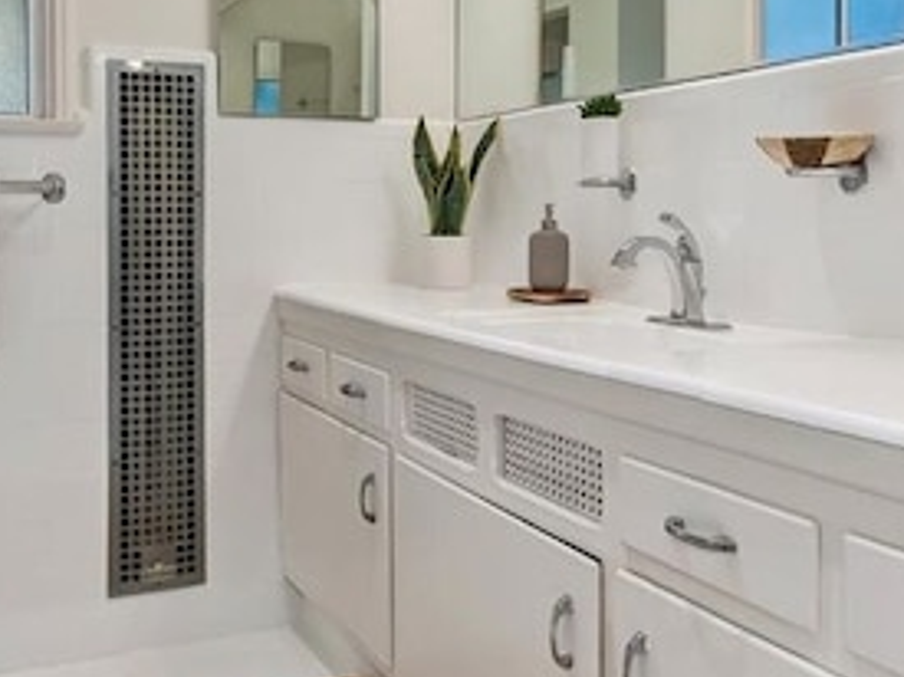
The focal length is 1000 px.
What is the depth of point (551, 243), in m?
2.21
